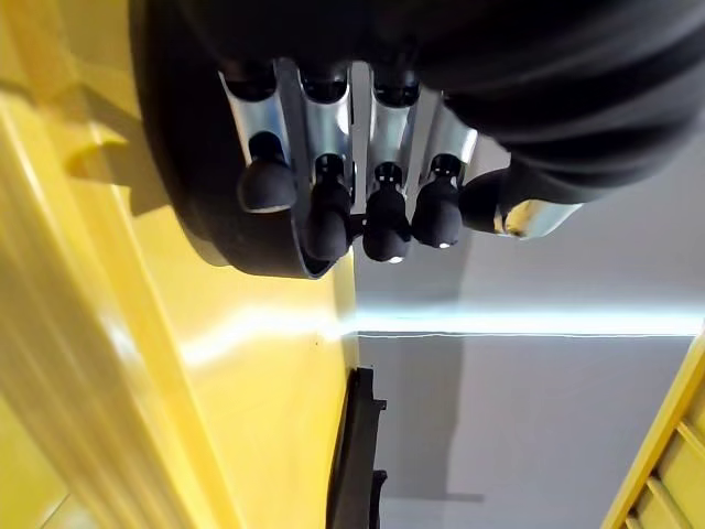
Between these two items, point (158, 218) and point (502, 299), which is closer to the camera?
point (158, 218)

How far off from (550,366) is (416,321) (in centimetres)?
38.6

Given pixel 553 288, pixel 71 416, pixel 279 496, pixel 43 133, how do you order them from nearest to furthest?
pixel 43 133, pixel 71 416, pixel 279 496, pixel 553 288

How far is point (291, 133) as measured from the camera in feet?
0.393

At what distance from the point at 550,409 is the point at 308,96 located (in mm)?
1143

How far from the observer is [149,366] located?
114mm

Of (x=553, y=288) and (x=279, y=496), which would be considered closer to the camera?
(x=279, y=496)

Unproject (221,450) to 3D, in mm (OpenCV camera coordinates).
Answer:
(-62, 74, 155)

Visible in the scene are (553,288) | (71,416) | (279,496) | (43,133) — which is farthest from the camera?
(553,288)

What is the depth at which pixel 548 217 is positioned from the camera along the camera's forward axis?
0.309ft

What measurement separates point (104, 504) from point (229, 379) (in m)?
0.059

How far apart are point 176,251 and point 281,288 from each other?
10.1 cm

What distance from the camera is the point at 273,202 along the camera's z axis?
0.102m

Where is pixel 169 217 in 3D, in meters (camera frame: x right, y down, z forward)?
(-0.065, -0.023, 0.118)

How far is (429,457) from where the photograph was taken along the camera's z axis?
112.5 cm

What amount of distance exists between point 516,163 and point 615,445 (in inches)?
51.55

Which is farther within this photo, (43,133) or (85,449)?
(85,449)

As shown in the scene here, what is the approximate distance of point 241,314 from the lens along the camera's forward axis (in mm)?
170

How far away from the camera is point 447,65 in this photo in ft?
0.172

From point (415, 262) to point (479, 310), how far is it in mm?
211

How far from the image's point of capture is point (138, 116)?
104 millimetres

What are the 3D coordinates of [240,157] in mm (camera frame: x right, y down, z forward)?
(-40, -43, 117)

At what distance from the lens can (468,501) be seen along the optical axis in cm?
120.7
